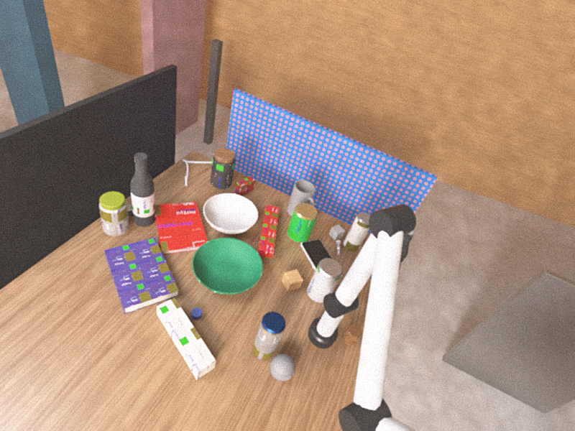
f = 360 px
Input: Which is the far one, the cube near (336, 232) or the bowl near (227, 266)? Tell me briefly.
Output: It would be the cube.
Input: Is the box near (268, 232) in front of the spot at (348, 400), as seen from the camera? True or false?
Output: False
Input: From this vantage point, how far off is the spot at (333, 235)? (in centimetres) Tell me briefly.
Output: It's roughly 119.1 cm from the lens.
